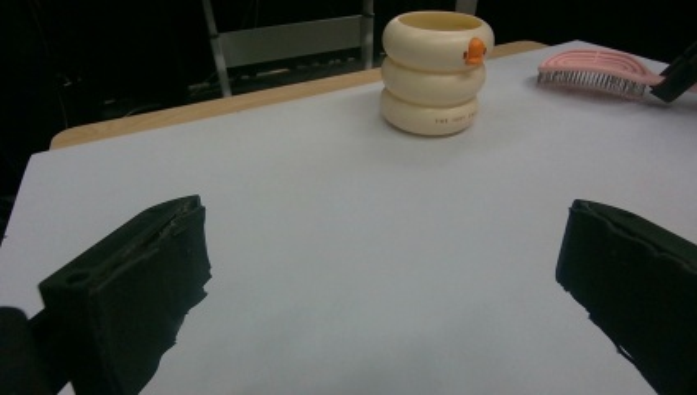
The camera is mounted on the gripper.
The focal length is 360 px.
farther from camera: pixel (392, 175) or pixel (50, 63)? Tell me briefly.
Farther: pixel (50, 63)

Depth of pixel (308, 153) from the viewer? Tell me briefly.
It's roughly 339mm from the lens.

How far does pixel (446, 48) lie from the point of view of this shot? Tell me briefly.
Approximately 303mm.

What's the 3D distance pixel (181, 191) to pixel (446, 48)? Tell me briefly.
I'd say 252mm.

